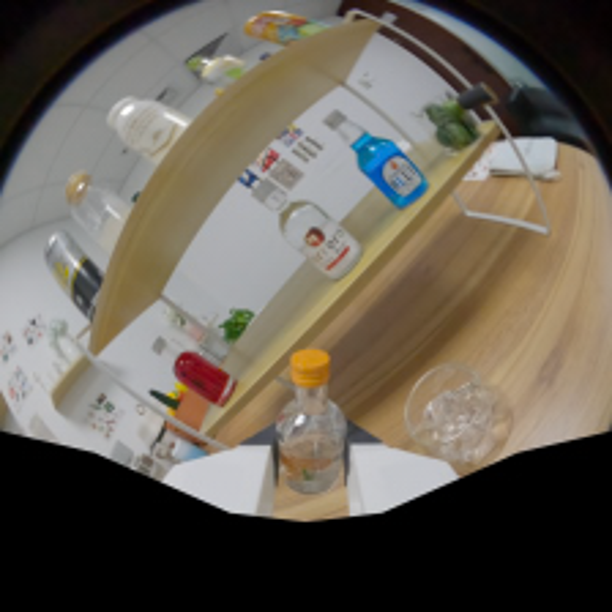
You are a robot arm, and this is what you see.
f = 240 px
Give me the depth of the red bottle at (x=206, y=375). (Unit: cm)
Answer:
Roughly 22.1 centimetres.
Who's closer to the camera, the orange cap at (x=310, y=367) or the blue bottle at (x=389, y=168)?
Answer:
The orange cap is closer.
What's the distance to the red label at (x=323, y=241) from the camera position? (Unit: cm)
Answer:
Approximately 17.2 centimetres.
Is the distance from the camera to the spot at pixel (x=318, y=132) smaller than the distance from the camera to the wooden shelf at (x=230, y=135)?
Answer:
no
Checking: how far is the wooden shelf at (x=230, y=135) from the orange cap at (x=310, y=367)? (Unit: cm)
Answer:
Around 21.1 centimetres.
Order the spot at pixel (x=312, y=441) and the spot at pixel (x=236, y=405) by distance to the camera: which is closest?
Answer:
The nearer one is the spot at pixel (x=312, y=441).
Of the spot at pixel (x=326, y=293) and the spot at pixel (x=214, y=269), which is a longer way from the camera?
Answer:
That's the spot at pixel (x=214, y=269).
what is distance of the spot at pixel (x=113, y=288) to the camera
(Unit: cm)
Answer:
Around 16.6 centimetres.
